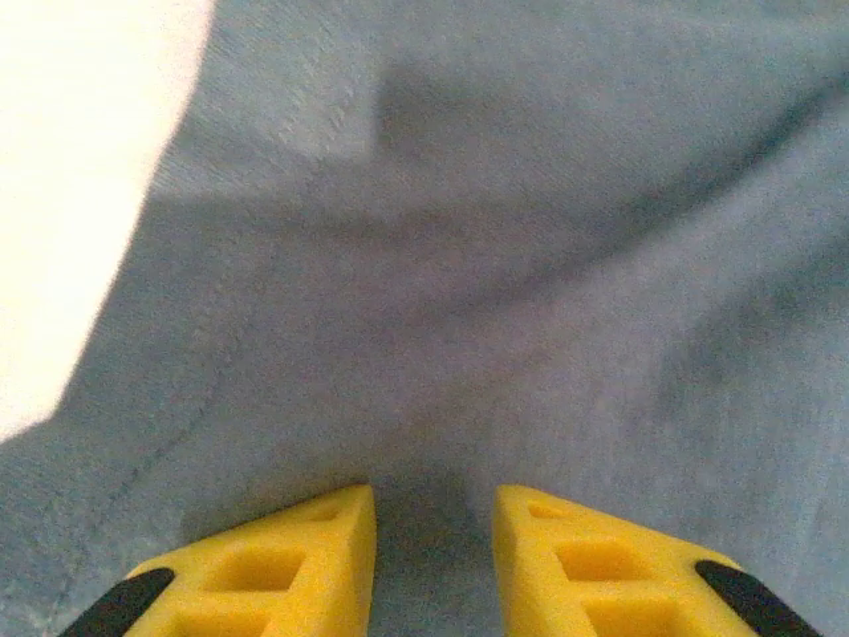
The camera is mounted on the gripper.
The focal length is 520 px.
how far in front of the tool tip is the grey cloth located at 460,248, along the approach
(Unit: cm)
The grey cloth located at 460,248: 2.7 cm.
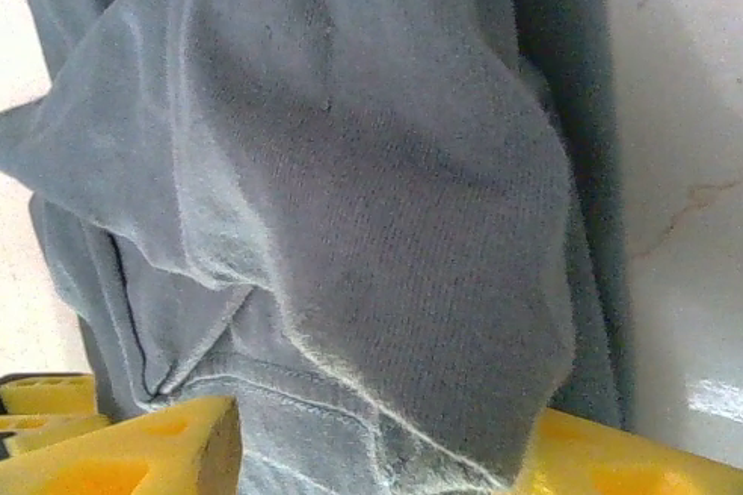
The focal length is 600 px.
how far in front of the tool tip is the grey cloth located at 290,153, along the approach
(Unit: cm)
The grey cloth located at 290,153: 1.4 cm.
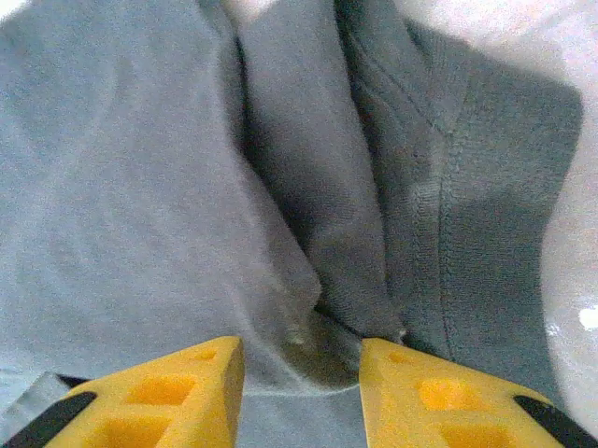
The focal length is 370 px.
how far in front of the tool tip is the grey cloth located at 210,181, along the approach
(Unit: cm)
The grey cloth located at 210,181: 3.2 cm.
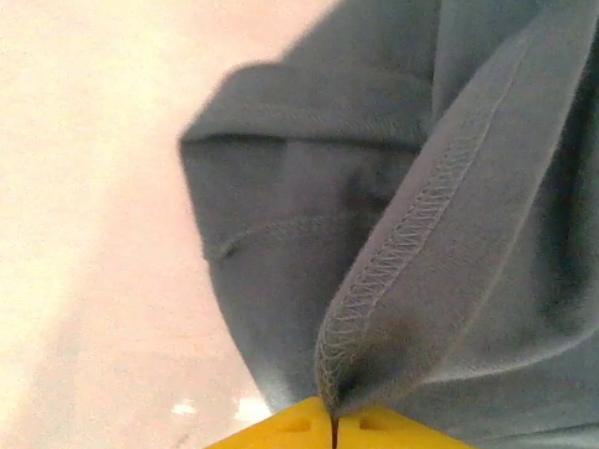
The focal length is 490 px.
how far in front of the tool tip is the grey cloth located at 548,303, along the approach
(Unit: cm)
The grey cloth located at 548,303: 6.0 cm.
